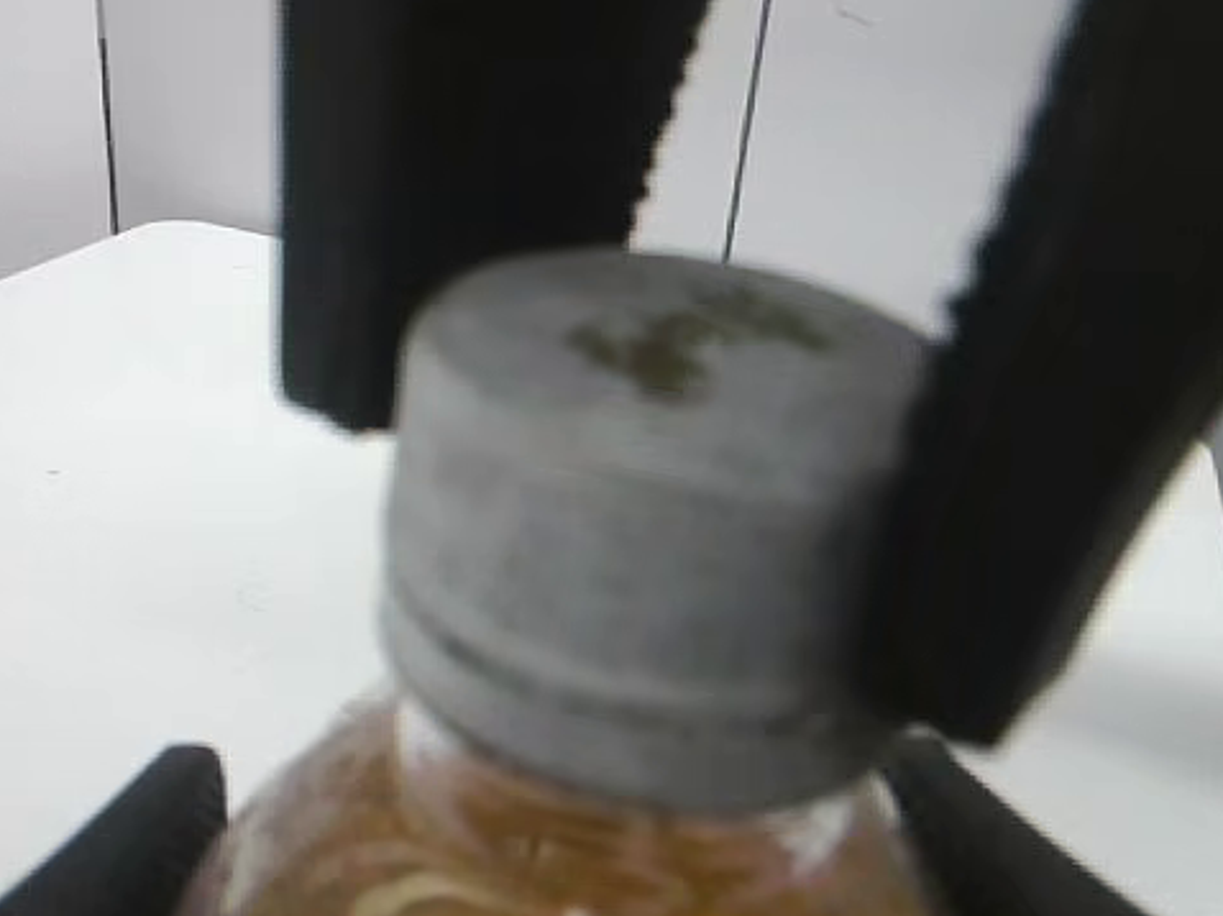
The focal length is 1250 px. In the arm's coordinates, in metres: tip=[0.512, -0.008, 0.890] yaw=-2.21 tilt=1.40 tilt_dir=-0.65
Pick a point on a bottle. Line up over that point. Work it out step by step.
Bottle: at (584, 878)
Where the gripper would land: below the picture
Gap right in the picture ≈ -0.001 m
Gap up in the picture ≈ -0.033 m (as if seen from straight overhead; perspective puts the point's pixel above the landing spot)
Picture right, in the arm's axes = (cos(yaw), sin(yaw)) = (cos(-2.21), sin(-2.21)) = (-0.597, -0.803)
Picture up, in the arm's axes = (-sin(yaw), cos(yaw)) = (0.803, -0.597)
Move = gap right × picture right + gap up × picture up = -0.001 × (-0.597, -0.803) + (-0.033) × (0.803, -0.597) = (-0.026, 0.021) m
Goal = tip + move = (0.512, -0.008) + (-0.026, 0.021) = (0.486, 0.013) m
Distance to move = √((-0.026)² + 0.021²) = 0.033 m
Lined up before moving (within 0.02 m)? 0.033 ≥ 0.02, so no
